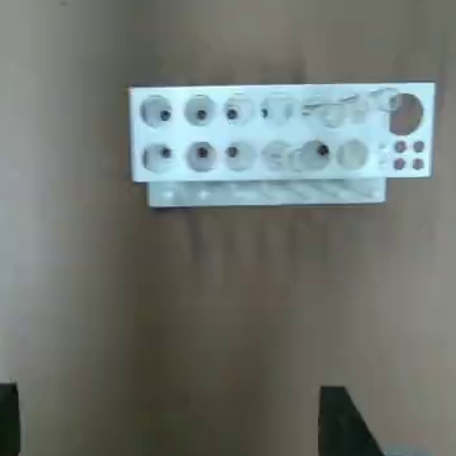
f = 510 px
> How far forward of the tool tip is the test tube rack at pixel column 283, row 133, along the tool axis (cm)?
Roughly 23.3 cm.
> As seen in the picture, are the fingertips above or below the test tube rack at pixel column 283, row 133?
The fingertips appear below the test tube rack at pixel column 283, row 133 in the picture.
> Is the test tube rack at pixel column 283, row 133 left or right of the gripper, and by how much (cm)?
Estimate: 6.6 cm right.
